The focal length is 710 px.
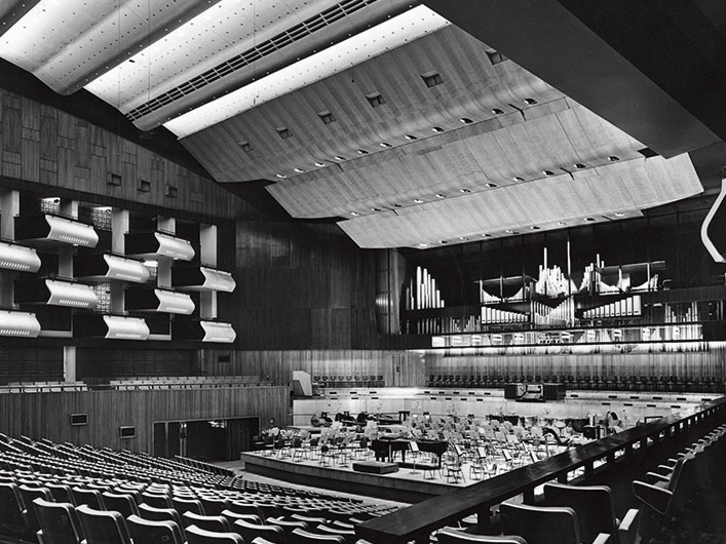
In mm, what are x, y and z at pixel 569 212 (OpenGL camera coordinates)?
(5551, 1588, -19016)

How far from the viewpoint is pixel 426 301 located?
81.0 ft

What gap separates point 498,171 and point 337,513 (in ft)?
40.0

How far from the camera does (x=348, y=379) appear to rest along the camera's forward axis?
23.8 m

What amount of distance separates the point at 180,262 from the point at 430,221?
24.8 ft

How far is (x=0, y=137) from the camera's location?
1612 centimetres

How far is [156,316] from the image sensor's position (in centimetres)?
2009

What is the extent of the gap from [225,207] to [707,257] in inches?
542

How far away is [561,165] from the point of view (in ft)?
53.8

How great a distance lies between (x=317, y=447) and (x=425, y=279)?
8935 mm

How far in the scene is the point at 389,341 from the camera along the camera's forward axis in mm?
24421

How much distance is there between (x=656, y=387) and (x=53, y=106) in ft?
56.1

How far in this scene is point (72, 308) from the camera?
17.9 meters

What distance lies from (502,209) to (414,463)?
852 cm

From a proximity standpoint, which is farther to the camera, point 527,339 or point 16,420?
point 527,339

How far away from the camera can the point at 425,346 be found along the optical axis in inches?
954

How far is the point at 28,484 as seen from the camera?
6.04 m

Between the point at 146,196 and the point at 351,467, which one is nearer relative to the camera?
the point at 351,467

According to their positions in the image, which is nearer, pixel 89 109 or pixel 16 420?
pixel 16 420

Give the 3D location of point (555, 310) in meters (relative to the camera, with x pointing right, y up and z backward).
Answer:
(5.69, -1.14, -20.96)

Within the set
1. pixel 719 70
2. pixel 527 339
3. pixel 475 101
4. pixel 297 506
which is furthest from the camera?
pixel 527 339

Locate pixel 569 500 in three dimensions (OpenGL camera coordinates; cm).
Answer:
(100, -111, -343)

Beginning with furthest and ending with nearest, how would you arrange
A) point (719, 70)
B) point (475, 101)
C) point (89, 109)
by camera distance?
point (89, 109)
point (475, 101)
point (719, 70)
